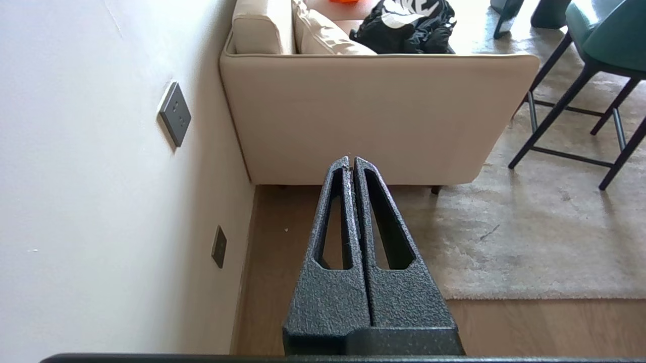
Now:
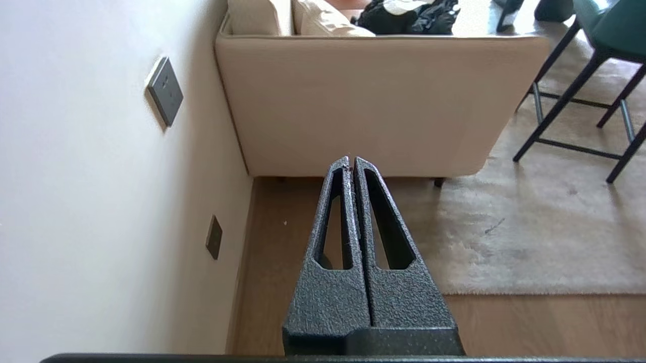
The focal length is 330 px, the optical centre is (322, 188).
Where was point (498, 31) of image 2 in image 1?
[495, 38]
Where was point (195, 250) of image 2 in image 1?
[201, 259]
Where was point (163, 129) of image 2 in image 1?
[173, 150]
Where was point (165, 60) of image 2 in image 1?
[175, 86]
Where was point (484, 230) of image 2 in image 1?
[480, 236]
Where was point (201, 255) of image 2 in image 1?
[207, 264]
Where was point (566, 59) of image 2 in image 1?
[561, 66]
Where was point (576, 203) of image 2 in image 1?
[569, 209]
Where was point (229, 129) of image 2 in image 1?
[233, 141]
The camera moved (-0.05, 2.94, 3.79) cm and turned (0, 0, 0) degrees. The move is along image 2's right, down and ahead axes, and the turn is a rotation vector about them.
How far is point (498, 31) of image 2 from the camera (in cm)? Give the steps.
Same point in image 1: (495, 38)
Lens distortion: small
With the camera's turn undone = (495, 38) rotated by (0, 0, 0) degrees = (495, 38)
Parallax in y = 38 - 31 = 7 px, too small to triangulate
Estimated depth ~ 216.0 cm
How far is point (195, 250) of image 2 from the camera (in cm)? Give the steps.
Same point in image 1: (201, 259)
Lens distortion: small
With the camera's turn undone = (201, 259) rotated by (0, 0, 0) degrees = (201, 259)
Parallax in y = 259 - 250 = 9 px, too small to triangulate
Estimated depth ~ 68.9 cm
